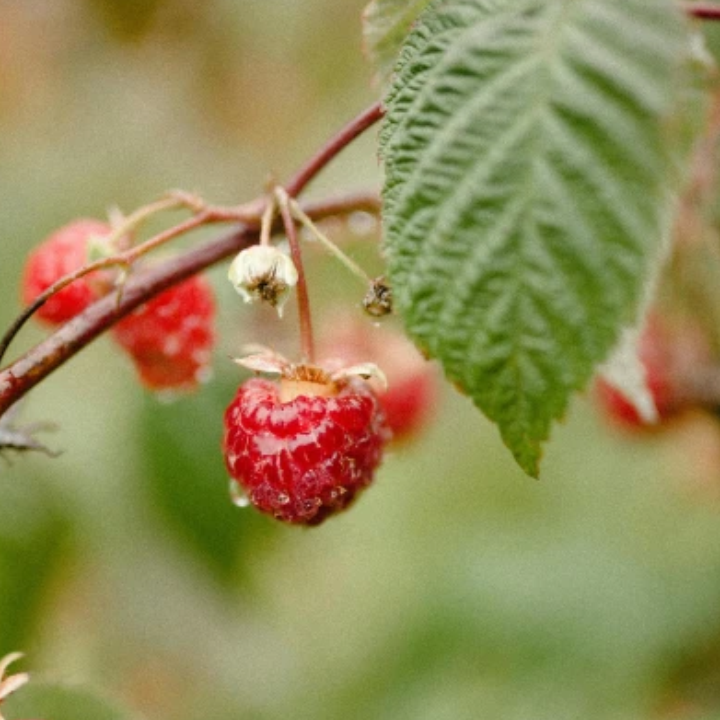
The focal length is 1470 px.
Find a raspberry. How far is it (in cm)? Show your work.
Position in the image: (304, 442)
Opposite edges: (227, 463), (383, 422)
Size in the image = √((383 - 227)² + (463 - 422)²) = 161 px
Real size ≈ 1.9 cm
Distance from the camera = focal length × real size / size in the image = 1470 × 1.9 / 161 = 17.3 cm
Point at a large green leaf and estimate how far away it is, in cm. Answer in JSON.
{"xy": [533, 174], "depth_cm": 14.7}
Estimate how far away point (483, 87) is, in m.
0.15
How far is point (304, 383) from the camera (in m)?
0.18
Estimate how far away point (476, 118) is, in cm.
15.1
